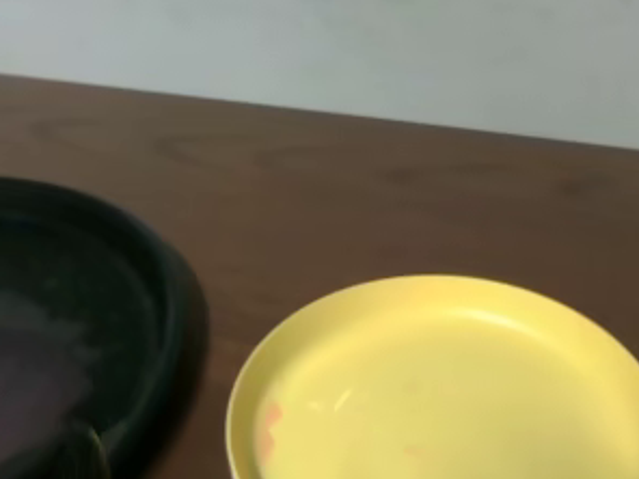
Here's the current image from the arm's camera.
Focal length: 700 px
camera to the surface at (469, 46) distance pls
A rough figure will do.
About 57 cm from the camera.
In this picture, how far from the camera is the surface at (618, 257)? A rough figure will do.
44 cm.
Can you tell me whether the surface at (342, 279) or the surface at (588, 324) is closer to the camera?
The surface at (588, 324) is in front.
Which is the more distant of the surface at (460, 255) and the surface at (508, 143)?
The surface at (508, 143), I'd say.
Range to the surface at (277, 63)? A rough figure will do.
About 64 cm from the camera.
